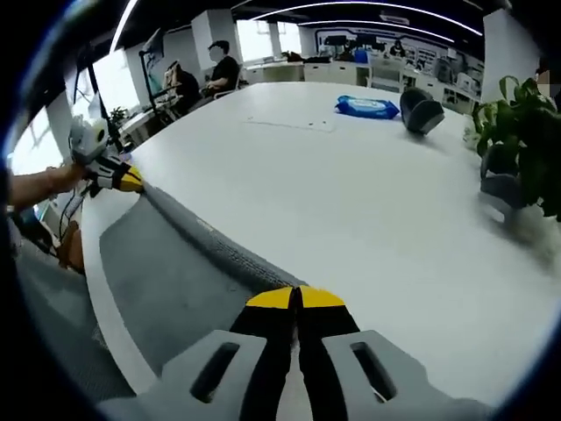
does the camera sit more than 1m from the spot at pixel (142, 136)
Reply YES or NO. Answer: YES
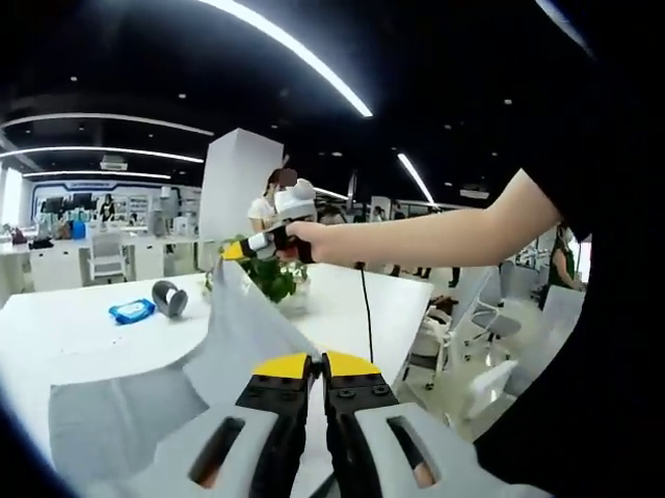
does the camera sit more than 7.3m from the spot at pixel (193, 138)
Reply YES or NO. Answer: NO
